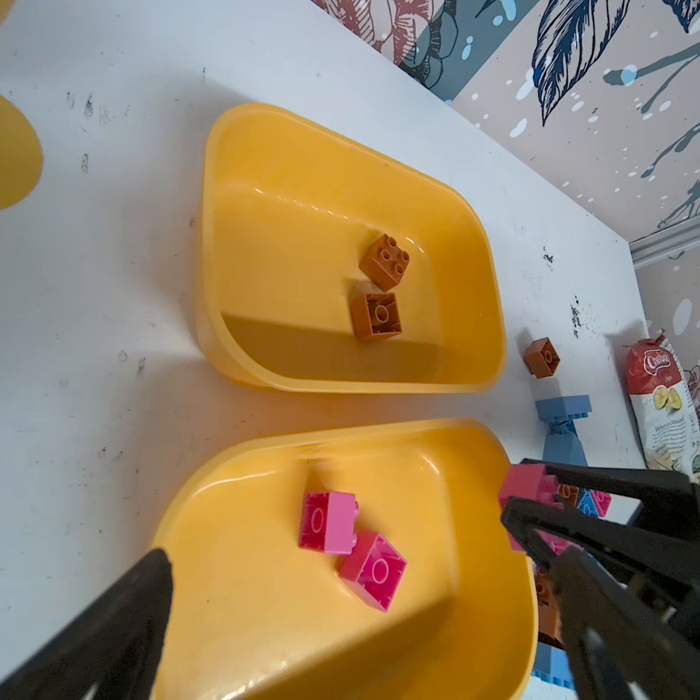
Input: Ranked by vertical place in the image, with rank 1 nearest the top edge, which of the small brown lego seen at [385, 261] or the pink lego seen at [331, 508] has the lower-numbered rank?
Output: the small brown lego
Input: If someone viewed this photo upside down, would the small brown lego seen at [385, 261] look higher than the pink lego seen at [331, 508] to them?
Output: no
